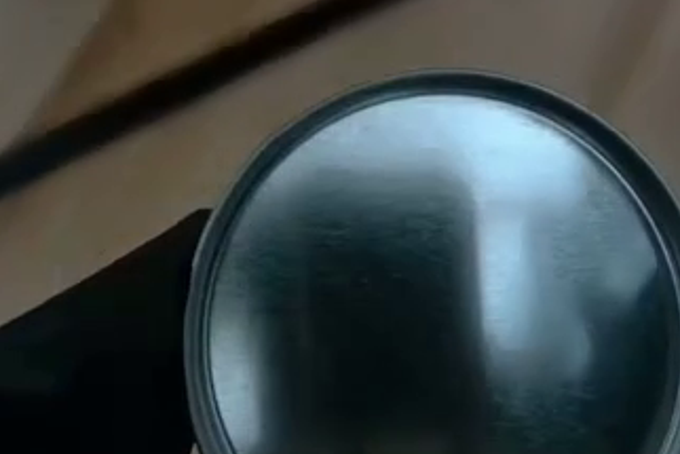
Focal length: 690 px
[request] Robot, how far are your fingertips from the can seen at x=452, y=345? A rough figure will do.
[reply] about 1 inch
